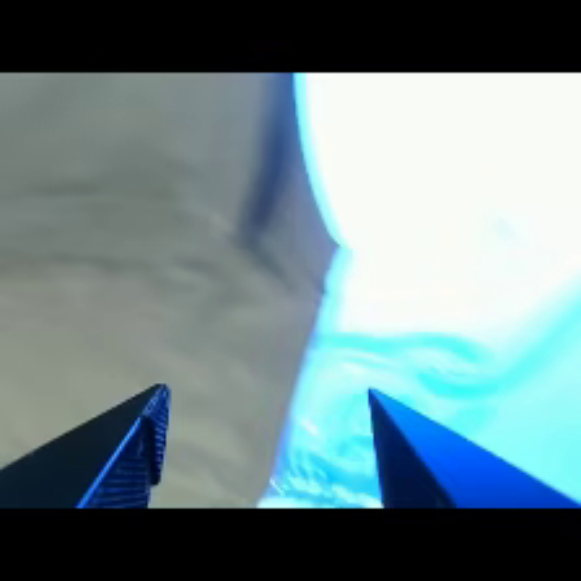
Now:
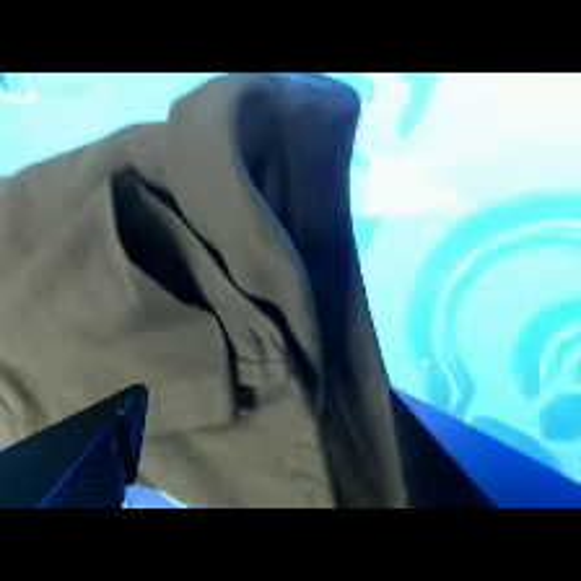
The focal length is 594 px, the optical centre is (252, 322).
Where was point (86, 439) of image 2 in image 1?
on the gripper
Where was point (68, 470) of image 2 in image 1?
on the gripper
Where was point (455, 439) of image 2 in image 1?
on the gripper
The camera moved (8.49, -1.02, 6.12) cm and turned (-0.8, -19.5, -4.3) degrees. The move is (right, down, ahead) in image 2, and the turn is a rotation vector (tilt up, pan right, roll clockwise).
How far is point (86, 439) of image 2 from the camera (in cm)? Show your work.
Match in image 1: it moves with the camera, so can't triangulate
Depth ≈ 12.6 cm
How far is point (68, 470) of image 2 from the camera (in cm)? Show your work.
Match in image 1: it moves with the camera, so can't triangulate
Depth ≈ 11.6 cm
